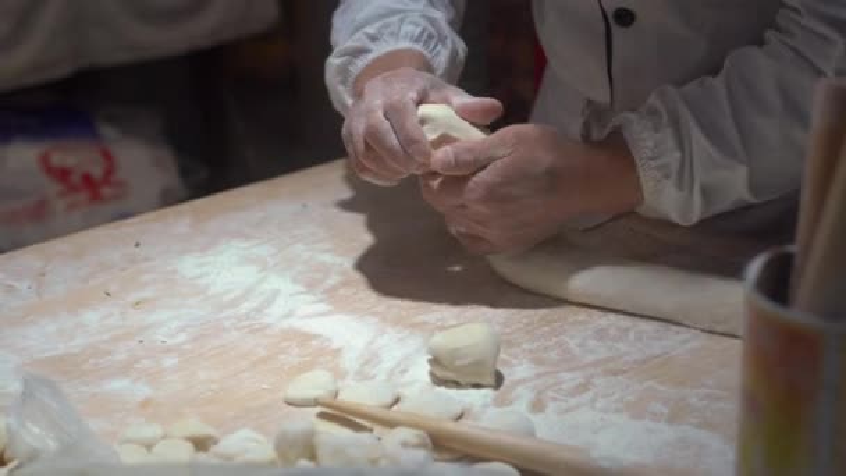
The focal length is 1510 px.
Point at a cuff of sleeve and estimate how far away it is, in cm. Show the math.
Position in the image: (391, 41)
Edge pixels: (326, 71), (459, 38)
Apparent span = sqrt((459 - 326)**2 + (71 - 38)**2) = 137 px
Real span ~ 13.4 cm
Depth = focal length * real span / apparent span = 1510 * 13.4 / 137 = 147.7 cm
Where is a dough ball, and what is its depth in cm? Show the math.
Position in the image: (465, 354)
Edge pixels: (432, 355), (498, 354)
Apparent span = sqrt((498 - 432)**2 + (355 - 354)**2) = 66 px
Real span ~ 5.1 cm
Depth = focal length * real span / apparent span = 1510 * 5.1 / 66 = 116.7 cm
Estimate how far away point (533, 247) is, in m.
1.34
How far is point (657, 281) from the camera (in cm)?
127.1
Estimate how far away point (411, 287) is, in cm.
132.1
